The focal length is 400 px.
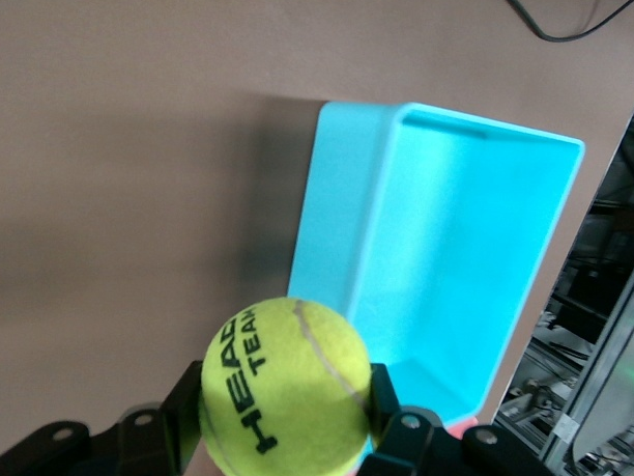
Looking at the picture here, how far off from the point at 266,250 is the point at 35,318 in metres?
0.17

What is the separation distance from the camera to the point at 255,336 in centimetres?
13.2

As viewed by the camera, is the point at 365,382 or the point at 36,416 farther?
the point at 36,416

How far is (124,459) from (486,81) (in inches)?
17.35

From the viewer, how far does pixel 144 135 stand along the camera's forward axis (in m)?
0.26

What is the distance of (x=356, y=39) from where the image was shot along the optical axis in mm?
312

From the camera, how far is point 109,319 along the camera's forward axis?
28.7cm

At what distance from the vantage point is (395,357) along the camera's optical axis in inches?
20.10

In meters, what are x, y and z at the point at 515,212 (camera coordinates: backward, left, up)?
(-0.424, -0.211, 0.028)

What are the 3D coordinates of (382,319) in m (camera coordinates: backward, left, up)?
(-0.467, -0.076, -0.095)

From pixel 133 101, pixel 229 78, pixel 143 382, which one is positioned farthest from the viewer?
pixel 143 382

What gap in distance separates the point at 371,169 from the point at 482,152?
24.2 centimetres

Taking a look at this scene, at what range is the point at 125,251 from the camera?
0.28 metres

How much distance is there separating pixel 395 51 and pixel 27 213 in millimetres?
294

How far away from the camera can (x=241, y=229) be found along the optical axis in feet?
1.05

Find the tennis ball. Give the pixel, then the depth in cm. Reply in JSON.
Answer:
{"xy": [285, 391], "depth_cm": 12.1}

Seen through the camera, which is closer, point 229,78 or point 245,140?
point 229,78

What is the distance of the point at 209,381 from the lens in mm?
132
